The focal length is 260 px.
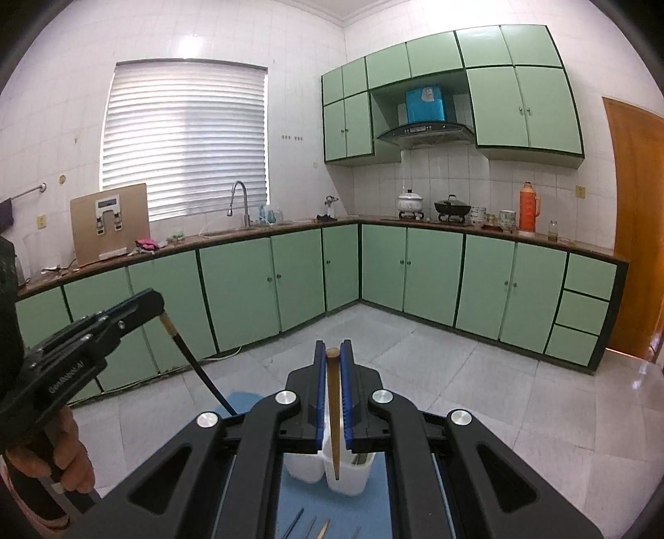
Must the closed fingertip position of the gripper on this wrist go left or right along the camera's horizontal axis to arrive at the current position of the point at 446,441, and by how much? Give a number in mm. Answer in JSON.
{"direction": "right", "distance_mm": 32}

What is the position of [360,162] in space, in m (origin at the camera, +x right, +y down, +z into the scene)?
(0.284, -1.235, 2.400)

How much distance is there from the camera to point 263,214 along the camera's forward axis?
208.6cm

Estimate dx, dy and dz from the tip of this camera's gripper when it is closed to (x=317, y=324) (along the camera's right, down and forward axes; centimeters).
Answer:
(-11.7, 29.9, 188.9)

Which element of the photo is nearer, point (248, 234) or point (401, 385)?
point (401, 385)

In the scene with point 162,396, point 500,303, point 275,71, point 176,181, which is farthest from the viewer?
point 275,71

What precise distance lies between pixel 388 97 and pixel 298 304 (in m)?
2.059

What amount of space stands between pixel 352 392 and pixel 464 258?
68.07 inches

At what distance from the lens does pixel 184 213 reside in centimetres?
163.5

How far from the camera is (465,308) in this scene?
1.623m

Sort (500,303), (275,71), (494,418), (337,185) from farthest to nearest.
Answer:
(337,185) → (275,71) → (500,303) → (494,418)

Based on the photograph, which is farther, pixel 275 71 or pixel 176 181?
pixel 275 71

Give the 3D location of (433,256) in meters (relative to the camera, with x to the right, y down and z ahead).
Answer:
(0.727, -0.188, 1.736)

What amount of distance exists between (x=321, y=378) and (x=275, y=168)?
90.93 inches

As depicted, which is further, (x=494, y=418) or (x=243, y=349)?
(x=243, y=349)

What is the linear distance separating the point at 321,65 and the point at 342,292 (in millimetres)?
2514

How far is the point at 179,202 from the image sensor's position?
1.589m

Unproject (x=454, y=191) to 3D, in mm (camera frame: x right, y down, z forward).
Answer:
(1075, -804, 1965)

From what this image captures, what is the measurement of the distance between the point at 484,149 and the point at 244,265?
1800 mm

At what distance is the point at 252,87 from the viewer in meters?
1.698

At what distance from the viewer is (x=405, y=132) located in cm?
168.6

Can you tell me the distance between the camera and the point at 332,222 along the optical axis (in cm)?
196.4

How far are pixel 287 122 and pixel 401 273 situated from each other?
173.7 cm

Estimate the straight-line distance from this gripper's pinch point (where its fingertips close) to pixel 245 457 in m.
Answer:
0.084

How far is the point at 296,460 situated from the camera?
12.37 inches

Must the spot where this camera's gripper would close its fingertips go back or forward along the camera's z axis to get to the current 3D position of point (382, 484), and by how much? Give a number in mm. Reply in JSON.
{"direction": "forward", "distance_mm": 201}

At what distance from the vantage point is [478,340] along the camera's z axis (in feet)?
5.266
